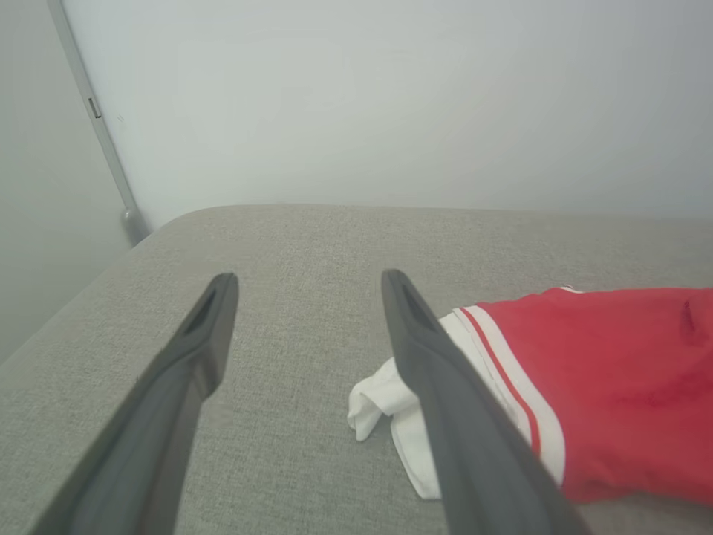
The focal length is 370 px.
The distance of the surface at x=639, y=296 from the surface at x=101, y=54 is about 80.0 cm.
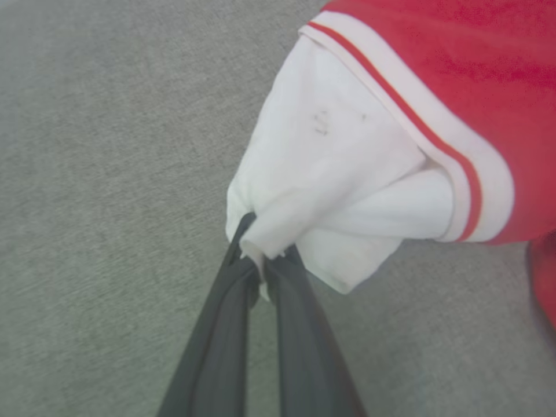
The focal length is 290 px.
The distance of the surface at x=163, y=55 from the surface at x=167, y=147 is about 5.9 cm.
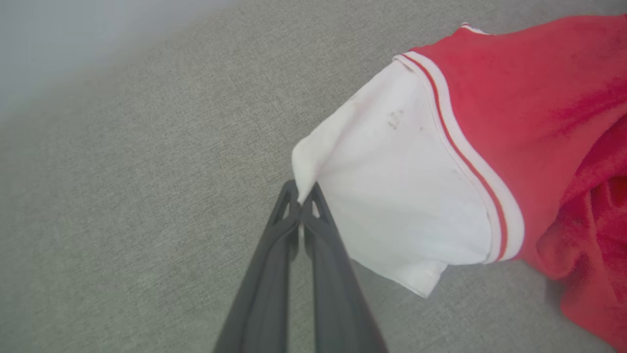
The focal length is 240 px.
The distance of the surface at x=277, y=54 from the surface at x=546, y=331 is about 28.6 cm.
